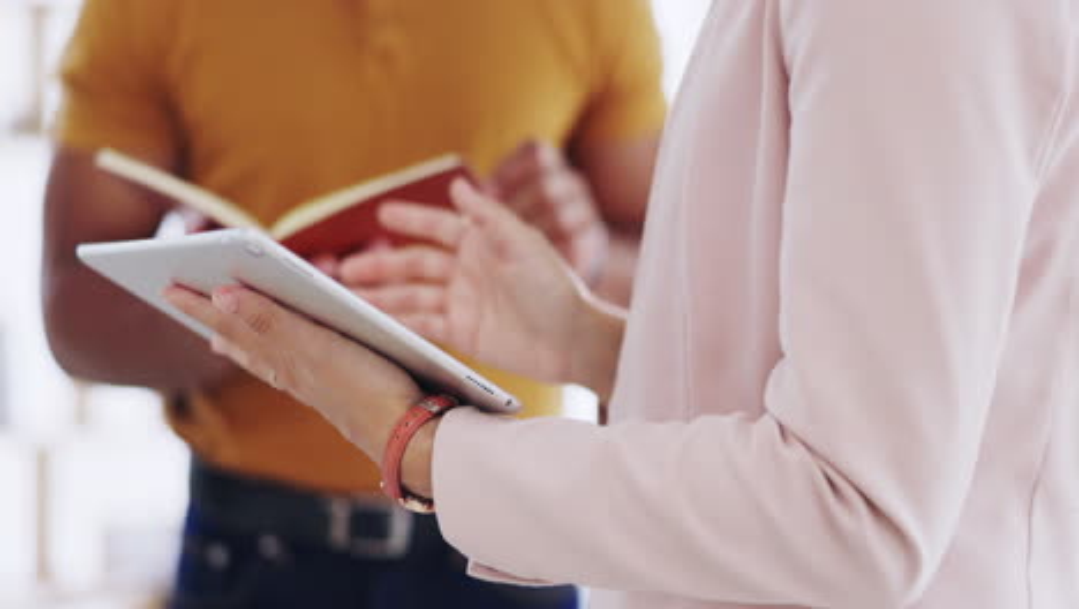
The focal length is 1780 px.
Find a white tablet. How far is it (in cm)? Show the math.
Location: (287, 289)
Endpoints: (79, 247), (517, 404)
Apparent size = sqrt((517 - 79)**2 + (404 - 247)**2) = 465 px
Real size ~ 23.0 cm
Distance from the camera = focal length * real size / apparent size = 1780 * 23.0 / 465 = 88.0 cm
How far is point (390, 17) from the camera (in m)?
1.316
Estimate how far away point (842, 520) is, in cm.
79.0
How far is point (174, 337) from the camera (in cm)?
129.3
